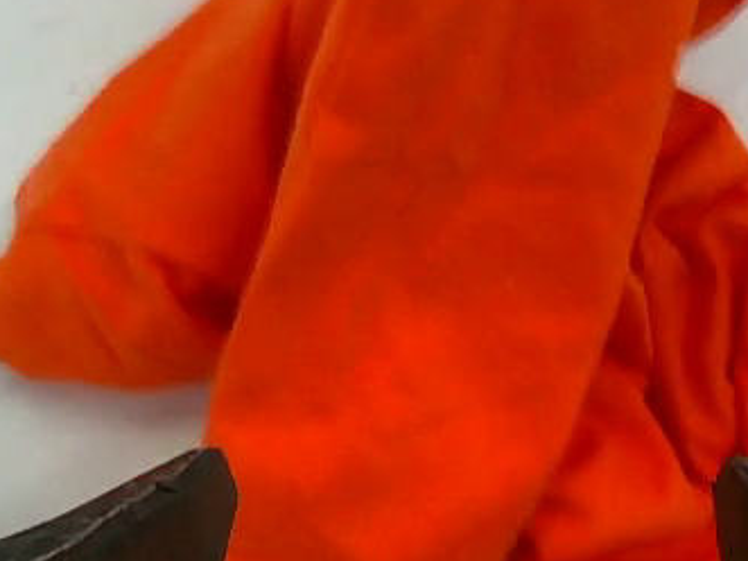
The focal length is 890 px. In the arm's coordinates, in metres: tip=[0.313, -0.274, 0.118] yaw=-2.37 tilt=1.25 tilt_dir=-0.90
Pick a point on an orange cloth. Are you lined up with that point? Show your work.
Orange cloth: pixel (489, 281)
Going straight down, the gripper lands at: (427, 510)
Offset right in the picture ≈ 0.006 m
Offset up in the picture ≈ 0.042 m
Picture right, in the arm's axes = (cos(yaw), sin(yaw)) = (cos(-2.37), sin(-2.37)) = (-0.717, -0.697)
Picture up, in the arm's axes = (-sin(yaw), cos(yaw)) = (0.697, -0.717)
Move = offset right * picture right + offset up * picture up = 0.006 * (-0.717, -0.697) + 0.042 * (0.697, -0.717) = (0.025, -0.034) m
New position = tip + move = (0.313, -0.274) + (0.025, -0.034) = (0.338, -0.308) m
Length of the move = sqrt(0.025^2 + (-0.034)^2) = 0.042 m
Lined up (within 0.02 m)? 0.042 >= 0.02, so no
